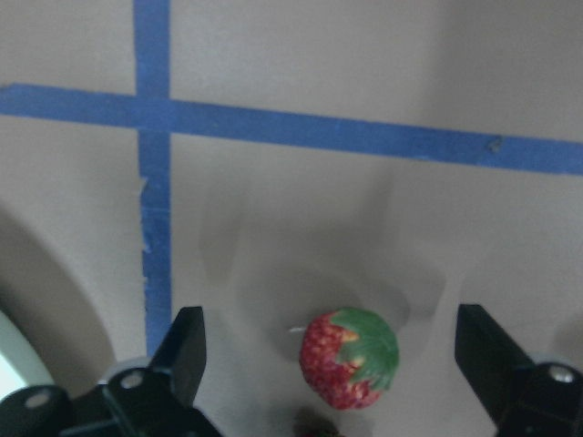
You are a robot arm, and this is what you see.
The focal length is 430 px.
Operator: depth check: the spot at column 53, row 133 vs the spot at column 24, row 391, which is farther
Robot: spot at column 53, row 133
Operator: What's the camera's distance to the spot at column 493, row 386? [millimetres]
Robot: 117
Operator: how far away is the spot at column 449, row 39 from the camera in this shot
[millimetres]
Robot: 113
